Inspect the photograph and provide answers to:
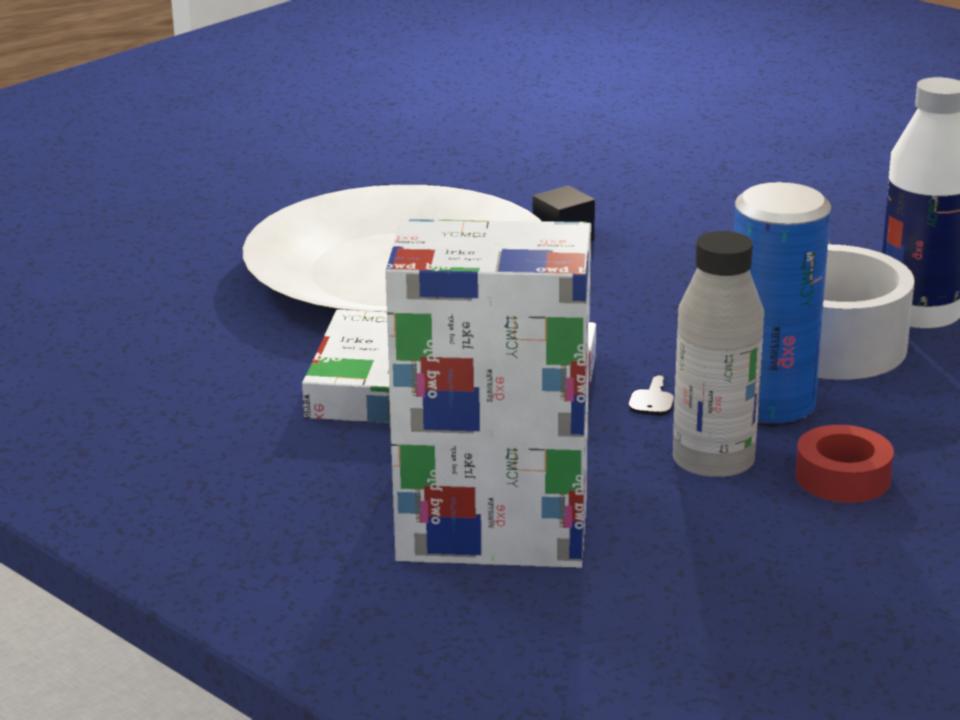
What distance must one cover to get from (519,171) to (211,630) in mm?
619

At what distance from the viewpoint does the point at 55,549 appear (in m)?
1.01

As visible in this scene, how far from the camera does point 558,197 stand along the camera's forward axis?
134.8cm

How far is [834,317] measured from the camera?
1153 mm

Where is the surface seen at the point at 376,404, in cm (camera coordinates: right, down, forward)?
(-6.0, 2.6, 112.4)

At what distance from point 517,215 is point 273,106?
1.138 feet

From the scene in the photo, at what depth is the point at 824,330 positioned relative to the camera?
45.59 inches

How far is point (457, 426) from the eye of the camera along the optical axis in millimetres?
958

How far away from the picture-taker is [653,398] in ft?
3.76

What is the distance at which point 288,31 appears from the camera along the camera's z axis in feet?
5.88

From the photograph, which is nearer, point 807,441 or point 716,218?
point 807,441

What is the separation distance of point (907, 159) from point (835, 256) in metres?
0.08

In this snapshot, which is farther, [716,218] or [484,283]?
[716,218]

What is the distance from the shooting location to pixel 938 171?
118.3cm

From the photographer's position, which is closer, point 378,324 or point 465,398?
point 465,398

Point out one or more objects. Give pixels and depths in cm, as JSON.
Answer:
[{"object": "can", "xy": [787, 292], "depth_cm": 107.6}, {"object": "box", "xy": [489, 390], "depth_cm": 94.7}]

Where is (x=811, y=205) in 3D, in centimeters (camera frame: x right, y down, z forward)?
(18.4, -8.6, 106.9)

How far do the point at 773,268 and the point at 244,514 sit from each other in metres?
0.32
